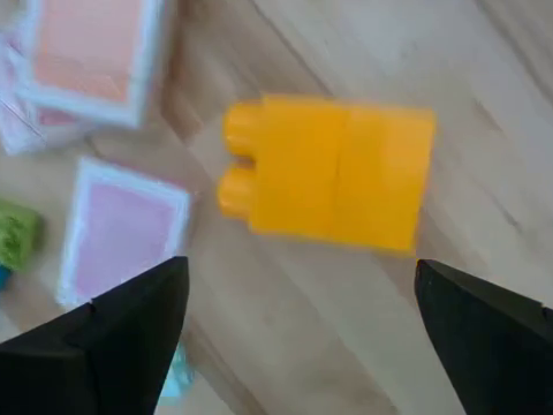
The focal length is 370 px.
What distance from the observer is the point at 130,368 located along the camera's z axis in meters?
0.072

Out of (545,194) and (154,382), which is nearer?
(154,382)

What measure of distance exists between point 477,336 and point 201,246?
164 millimetres

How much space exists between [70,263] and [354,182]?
6.53 inches

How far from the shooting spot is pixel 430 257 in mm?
200

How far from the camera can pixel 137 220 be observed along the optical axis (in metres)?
0.202

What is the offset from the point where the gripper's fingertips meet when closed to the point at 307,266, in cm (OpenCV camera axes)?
(0.9, 1.4, 10.2)

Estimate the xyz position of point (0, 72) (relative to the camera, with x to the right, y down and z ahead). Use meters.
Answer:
(-0.151, -0.074, 0.200)

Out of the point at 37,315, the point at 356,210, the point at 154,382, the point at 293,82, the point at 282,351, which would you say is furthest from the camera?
the point at 37,315

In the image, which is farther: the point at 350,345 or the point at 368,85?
the point at 350,345

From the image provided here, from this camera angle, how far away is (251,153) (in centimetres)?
18.2

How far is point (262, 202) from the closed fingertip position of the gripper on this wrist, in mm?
72

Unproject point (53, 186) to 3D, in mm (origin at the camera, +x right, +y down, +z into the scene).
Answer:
(-138, -13, 228)

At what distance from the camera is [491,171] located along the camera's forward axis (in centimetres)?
18.8

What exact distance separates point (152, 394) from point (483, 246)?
0.176 metres

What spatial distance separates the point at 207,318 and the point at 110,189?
9.4 centimetres

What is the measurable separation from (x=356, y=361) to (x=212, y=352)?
0.283ft

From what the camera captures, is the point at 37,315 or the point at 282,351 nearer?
the point at 282,351

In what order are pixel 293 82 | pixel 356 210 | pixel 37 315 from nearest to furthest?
pixel 356 210 → pixel 293 82 → pixel 37 315

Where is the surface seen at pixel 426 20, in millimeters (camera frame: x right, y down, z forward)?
(73, -90, 182)

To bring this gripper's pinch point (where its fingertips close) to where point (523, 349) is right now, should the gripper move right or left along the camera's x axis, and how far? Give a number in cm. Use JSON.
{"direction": "right", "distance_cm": 3.7}

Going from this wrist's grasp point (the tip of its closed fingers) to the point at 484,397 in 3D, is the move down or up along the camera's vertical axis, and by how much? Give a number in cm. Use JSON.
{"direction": "down", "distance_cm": 2.1}

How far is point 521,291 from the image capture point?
0.640ft

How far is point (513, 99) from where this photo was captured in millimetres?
181

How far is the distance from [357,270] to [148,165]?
13.3 cm

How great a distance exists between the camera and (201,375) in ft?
0.763

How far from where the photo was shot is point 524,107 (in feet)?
0.594
